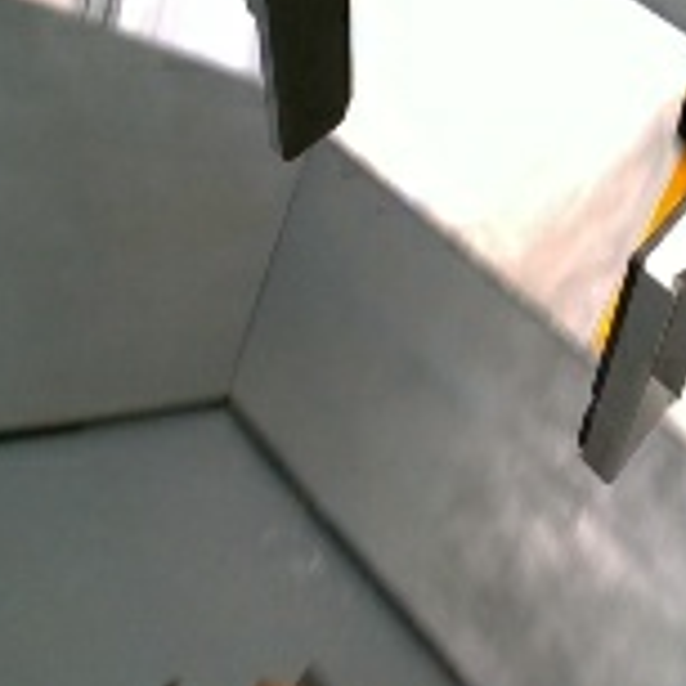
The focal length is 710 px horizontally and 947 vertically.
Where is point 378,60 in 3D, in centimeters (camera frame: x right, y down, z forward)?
(3.8, -21.3, 72.1)

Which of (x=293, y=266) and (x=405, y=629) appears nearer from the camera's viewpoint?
(x=405, y=629)

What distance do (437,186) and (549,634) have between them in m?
0.349

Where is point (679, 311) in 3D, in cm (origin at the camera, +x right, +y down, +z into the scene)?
(5.4, -0.4, 10.9)

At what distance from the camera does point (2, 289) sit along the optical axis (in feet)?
1.407

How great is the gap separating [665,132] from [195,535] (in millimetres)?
430

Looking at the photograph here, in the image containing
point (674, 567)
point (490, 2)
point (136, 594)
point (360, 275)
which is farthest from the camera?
point (490, 2)

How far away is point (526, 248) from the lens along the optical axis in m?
0.624

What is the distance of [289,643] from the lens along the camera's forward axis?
402 mm

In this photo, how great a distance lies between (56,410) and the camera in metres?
0.443

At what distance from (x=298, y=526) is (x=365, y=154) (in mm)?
339

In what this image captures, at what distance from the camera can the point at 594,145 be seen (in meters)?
0.585

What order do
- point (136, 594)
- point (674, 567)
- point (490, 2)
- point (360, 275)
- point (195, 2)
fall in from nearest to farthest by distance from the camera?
point (136, 594) → point (674, 567) → point (360, 275) → point (490, 2) → point (195, 2)

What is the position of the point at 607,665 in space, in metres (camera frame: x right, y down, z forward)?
(0.164, 0.150, 0.415)

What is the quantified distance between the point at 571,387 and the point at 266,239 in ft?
0.873

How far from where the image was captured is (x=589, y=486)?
0.467 metres

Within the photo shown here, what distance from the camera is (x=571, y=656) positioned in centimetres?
42.1

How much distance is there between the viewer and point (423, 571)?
1.512 ft

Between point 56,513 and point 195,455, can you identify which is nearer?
point 56,513

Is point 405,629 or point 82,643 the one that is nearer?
point 82,643

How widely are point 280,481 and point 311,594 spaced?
8.9cm

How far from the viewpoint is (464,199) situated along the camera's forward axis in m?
0.652

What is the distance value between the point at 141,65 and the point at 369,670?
0.358m
